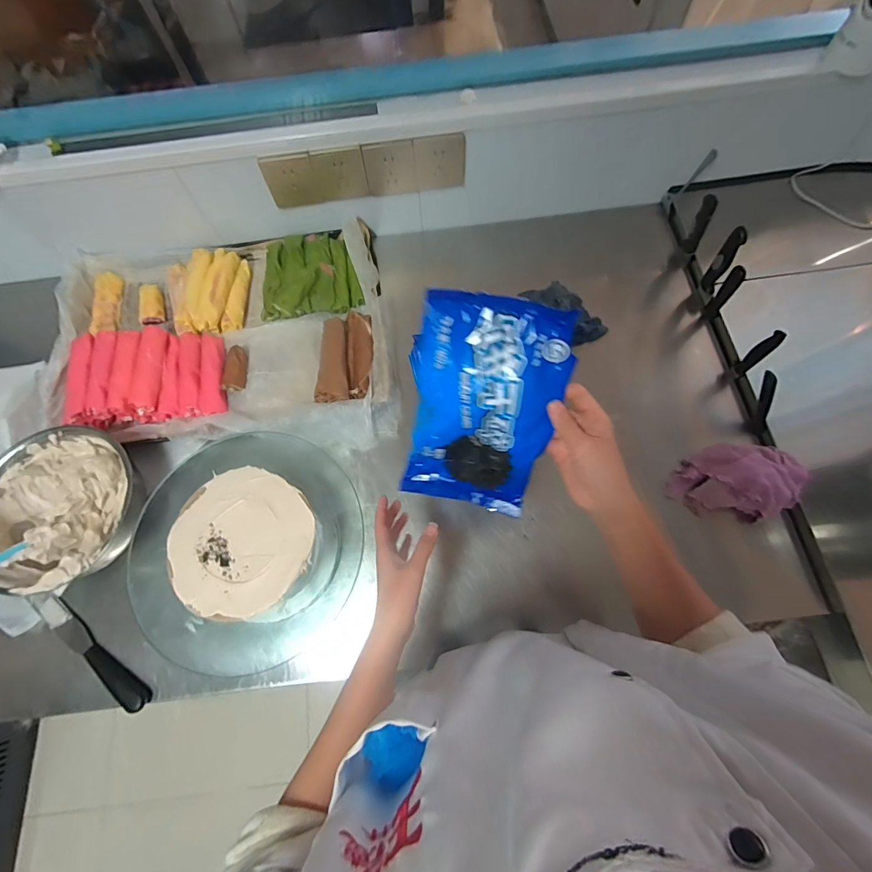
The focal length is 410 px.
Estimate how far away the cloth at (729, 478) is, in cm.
64.8
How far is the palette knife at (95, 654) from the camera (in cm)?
61.5
